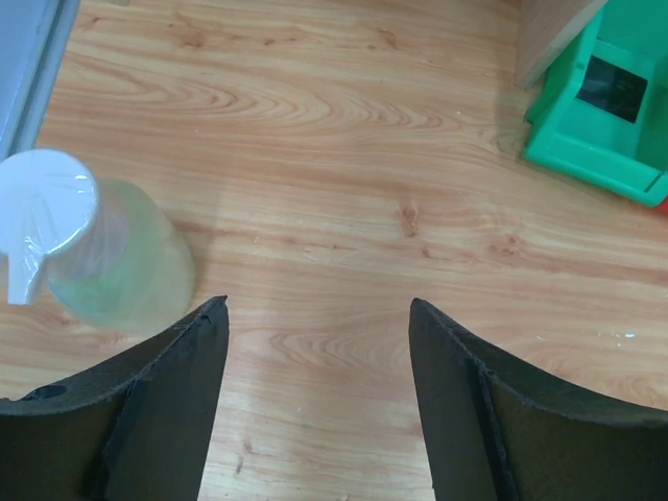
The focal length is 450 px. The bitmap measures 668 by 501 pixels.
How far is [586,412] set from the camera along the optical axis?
0.213 feet

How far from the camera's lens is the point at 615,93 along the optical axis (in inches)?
17.19

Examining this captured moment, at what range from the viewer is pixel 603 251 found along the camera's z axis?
15.72 inches

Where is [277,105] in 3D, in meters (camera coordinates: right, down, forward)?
(-0.051, -0.129, 0.401)

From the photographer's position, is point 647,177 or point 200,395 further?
point 647,177

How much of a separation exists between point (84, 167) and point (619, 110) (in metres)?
0.460

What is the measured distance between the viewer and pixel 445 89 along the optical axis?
0.424 meters

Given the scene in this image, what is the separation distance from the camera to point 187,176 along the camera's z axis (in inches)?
14.81

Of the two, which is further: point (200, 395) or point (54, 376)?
point (54, 376)

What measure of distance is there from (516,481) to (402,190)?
1.109 ft

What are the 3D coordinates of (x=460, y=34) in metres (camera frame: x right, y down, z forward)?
(0.123, -0.209, 0.441)

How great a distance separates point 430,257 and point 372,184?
0.080 metres

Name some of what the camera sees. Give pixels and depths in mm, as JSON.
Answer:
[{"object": "white cap", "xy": [40, 204], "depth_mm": 176}]

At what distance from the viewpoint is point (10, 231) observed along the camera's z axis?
172mm

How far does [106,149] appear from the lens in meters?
0.375

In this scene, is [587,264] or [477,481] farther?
[587,264]

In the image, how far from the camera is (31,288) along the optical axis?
17.1 centimetres

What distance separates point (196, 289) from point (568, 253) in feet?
1.037
